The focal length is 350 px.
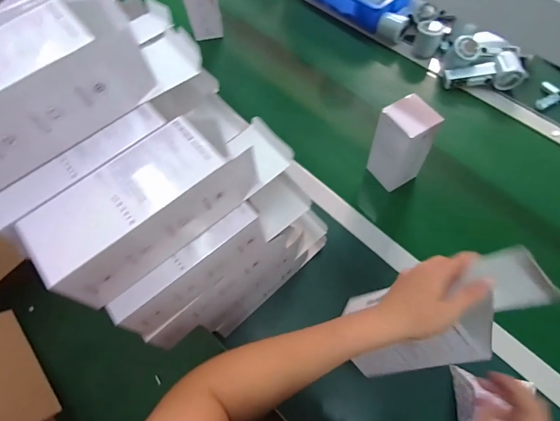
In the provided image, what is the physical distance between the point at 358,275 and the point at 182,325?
1.002 feet

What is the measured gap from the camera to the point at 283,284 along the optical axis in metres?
0.60

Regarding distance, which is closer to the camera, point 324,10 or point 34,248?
point 34,248

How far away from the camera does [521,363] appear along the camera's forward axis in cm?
55.3

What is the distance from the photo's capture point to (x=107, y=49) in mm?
280

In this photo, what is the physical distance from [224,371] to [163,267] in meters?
0.11

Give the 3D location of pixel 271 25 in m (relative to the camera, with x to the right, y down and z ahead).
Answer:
(-0.024, -0.557, 1.058)

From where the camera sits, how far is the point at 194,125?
0.32 m

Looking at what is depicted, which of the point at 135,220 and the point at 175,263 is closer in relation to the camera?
the point at 135,220

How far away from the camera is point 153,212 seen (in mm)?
284

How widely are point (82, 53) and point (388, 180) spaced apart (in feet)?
1.75

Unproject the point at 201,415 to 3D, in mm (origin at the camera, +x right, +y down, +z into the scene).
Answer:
(-61, 161, 277)

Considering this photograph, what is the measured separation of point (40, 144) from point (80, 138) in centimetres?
3.0

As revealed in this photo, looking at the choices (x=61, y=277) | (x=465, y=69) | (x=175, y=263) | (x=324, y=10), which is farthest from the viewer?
(x=324, y=10)

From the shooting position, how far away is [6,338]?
3.473 feet

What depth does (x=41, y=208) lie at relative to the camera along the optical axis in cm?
29.0

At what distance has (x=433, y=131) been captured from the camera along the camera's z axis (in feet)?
1.85

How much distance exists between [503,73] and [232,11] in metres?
0.76

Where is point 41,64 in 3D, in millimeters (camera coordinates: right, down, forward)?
(-174, -106, 257)

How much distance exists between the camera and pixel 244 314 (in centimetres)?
56.5

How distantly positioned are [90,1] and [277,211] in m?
0.27

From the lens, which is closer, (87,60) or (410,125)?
(87,60)

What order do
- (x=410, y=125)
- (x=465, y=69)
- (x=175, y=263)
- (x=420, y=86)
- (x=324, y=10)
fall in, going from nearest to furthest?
(x=175, y=263)
(x=410, y=125)
(x=465, y=69)
(x=420, y=86)
(x=324, y=10)
